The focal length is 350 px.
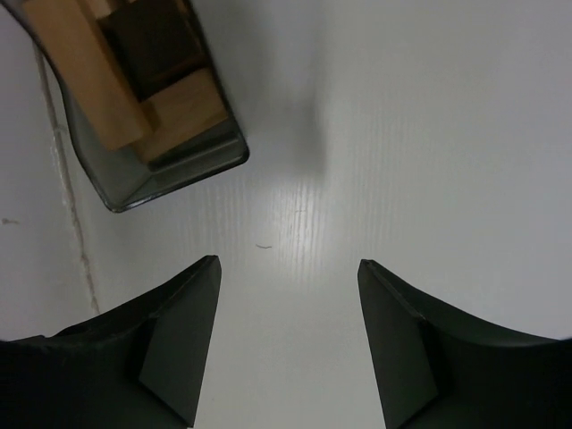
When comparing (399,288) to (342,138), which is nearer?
(399,288)

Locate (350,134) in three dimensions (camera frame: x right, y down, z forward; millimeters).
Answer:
(40, -57, 239)

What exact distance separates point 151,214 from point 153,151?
62 millimetres

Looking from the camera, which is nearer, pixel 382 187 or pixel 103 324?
pixel 103 324

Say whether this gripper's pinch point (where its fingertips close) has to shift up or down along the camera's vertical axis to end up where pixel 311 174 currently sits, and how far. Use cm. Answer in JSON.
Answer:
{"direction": "up", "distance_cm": 5.2}

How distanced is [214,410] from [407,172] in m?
0.26

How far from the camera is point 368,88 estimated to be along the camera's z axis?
0.751ft

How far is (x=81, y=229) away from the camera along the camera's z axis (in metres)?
0.24

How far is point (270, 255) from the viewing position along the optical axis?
26.5cm

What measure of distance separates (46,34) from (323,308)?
245mm

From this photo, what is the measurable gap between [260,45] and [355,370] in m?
0.27

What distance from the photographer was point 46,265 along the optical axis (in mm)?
249

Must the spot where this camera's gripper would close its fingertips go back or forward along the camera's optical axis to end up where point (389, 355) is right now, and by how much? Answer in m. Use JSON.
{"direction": "back", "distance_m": 0.043}

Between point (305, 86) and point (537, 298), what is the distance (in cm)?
26.7

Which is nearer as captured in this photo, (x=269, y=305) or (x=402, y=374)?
(x=402, y=374)

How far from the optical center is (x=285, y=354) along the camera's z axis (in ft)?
0.98

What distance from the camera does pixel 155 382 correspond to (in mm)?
83

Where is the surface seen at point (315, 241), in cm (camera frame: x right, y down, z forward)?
(1.7, 1.7, 26.4)

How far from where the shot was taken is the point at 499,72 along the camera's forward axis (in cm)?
23.3

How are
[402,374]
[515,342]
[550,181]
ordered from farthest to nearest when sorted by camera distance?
1. [550,181]
2. [402,374]
3. [515,342]

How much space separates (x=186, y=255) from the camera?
25.9 centimetres

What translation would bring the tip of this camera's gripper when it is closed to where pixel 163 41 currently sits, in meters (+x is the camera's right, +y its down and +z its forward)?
(-0.055, -0.100, 0.006)

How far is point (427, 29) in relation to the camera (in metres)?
0.22

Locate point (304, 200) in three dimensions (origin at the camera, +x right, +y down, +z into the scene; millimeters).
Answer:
(8, -13, 252)

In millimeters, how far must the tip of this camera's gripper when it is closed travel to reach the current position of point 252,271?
124

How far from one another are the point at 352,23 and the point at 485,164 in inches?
5.41

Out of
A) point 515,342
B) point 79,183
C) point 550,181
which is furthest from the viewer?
point 550,181
